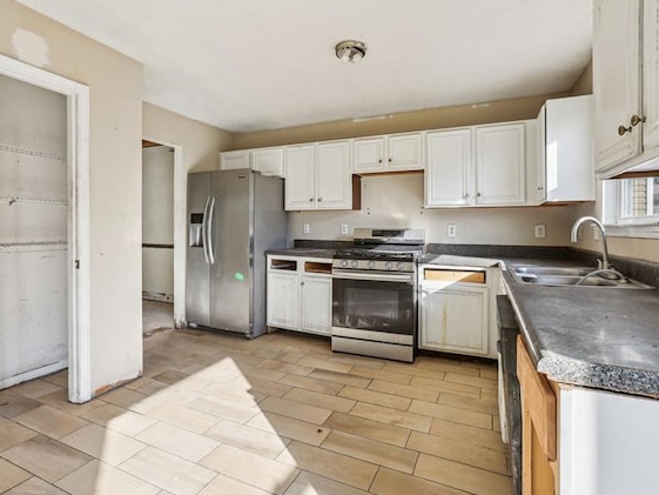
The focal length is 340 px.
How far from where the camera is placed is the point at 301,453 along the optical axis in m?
1.77

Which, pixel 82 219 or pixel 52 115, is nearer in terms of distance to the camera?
pixel 82 219

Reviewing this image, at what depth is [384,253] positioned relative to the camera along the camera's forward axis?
123 inches

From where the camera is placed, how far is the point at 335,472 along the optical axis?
163cm

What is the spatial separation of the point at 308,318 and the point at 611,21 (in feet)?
10.0

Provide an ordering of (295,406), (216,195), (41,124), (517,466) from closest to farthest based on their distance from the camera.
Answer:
1. (517,466)
2. (295,406)
3. (41,124)
4. (216,195)

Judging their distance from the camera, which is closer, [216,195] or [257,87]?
[257,87]

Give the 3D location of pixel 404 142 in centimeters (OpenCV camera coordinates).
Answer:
(76, -104, 335)

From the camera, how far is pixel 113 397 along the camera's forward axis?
240 centimetres

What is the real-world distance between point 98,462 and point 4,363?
4.96 ft

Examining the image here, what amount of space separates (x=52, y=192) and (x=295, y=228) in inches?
91.1

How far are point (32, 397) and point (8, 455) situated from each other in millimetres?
735

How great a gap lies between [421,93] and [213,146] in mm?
2597

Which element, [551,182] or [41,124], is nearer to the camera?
[551,182]

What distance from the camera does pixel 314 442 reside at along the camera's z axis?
6.11 feet

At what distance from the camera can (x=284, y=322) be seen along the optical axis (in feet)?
12.0

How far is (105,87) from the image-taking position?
2453mm

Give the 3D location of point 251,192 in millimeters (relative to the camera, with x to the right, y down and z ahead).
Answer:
(-803, -576, 3577)

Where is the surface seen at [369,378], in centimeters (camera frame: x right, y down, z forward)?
(32, 103, 267)

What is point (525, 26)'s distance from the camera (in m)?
2.06

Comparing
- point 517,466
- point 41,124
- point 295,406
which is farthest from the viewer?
point 41,124

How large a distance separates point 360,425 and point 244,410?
75 cm

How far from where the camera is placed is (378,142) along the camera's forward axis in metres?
3.47
